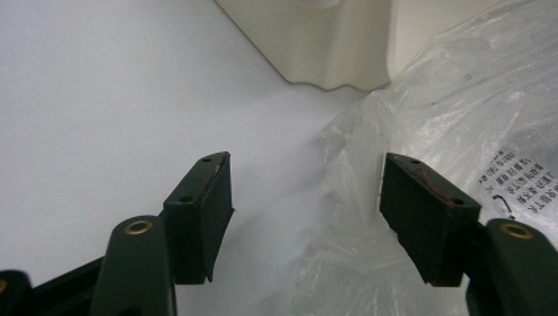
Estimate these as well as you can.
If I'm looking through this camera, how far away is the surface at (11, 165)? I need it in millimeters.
About 128 mm
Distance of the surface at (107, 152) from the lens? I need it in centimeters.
About 13.3 cm
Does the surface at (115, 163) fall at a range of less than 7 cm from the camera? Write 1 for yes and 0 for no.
0
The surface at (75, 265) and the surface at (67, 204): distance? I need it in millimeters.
About 28 mm
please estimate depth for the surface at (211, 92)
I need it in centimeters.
About 15.7 cm
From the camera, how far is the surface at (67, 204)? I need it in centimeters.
About 11.7 cm
